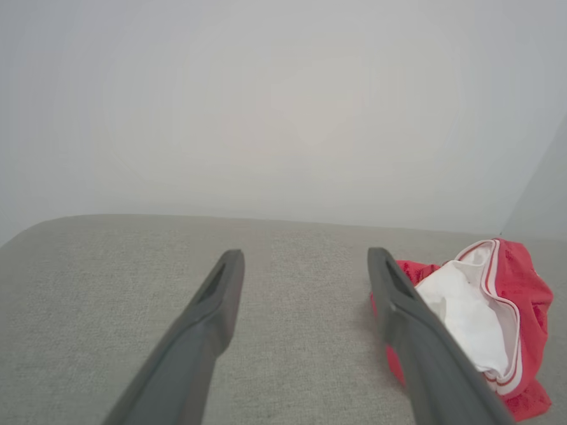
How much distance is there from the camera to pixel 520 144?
0.67m

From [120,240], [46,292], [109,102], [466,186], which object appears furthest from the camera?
[466,186]

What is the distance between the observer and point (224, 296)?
0.276ft

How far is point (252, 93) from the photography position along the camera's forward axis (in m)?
0.55

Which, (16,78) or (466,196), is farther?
(466,196)

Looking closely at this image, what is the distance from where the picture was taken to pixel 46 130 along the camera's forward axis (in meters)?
0.55

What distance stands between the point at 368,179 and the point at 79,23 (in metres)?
0.57

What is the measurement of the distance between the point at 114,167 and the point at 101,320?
374mm

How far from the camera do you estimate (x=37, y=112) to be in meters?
0.53

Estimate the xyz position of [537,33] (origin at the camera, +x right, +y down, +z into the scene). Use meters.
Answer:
(0.488, -0.347, 0.545)

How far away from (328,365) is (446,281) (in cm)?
12.6

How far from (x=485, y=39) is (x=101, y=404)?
753mm

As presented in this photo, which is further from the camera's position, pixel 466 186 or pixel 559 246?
pixel 466 186

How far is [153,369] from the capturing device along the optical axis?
2.51 inches

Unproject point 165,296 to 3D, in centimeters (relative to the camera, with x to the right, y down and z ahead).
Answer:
(-11.9, 8.5, 33.1)

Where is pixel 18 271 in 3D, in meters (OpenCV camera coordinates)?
(-0.288, 0.064, 0.359)

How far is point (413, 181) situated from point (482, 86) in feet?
0.77

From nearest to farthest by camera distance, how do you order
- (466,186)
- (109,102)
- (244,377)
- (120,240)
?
(244,377) < (120,240) < (109,102) < (466,186)

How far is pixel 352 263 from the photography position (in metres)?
0.39

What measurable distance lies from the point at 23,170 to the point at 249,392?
1.926ft

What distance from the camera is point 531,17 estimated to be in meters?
0.53

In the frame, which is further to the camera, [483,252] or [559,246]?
[559,246]

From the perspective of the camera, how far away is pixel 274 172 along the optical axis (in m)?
0.64
